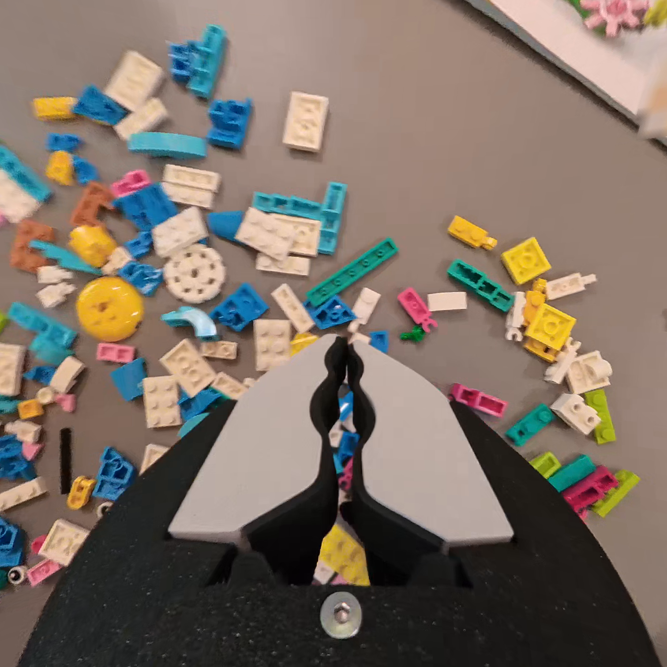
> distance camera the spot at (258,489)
6.8 cm
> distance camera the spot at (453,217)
17.3 cm
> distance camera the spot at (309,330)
17.3 cm
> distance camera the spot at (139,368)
17.3 cm
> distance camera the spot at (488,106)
17.7 cm
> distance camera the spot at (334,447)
16.3 cm
